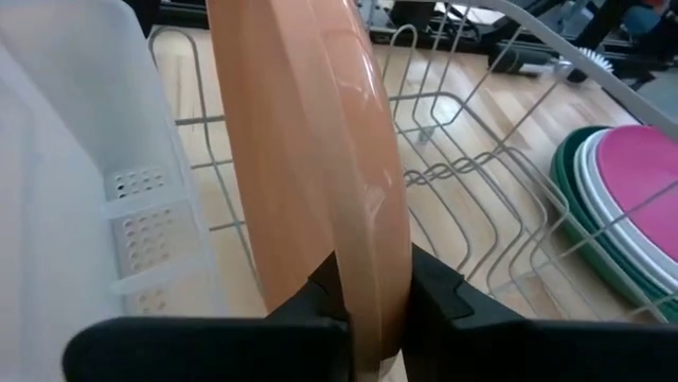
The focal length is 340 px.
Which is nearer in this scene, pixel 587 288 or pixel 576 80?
pixel 587 288

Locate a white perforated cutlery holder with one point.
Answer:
(95,181)

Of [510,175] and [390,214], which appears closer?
[390,214]

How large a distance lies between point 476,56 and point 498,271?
1.235ft

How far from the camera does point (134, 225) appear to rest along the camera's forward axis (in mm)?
233

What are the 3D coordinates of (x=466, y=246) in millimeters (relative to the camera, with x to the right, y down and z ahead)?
(112, 47, 307)

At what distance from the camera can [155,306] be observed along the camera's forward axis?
0.689 ft

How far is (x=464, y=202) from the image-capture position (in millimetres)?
341

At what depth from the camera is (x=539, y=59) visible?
534 millimetres

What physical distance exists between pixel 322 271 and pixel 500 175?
357 millimetres

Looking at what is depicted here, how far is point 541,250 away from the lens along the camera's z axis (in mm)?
327

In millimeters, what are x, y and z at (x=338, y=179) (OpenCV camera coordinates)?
(-1, -3, 64)

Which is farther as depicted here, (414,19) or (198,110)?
(414,19)

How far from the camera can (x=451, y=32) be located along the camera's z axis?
518mm

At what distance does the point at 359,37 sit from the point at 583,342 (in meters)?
0.062

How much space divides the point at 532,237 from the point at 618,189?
0.300 ft

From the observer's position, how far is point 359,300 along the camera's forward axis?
6.6cm

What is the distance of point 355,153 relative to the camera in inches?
2.52
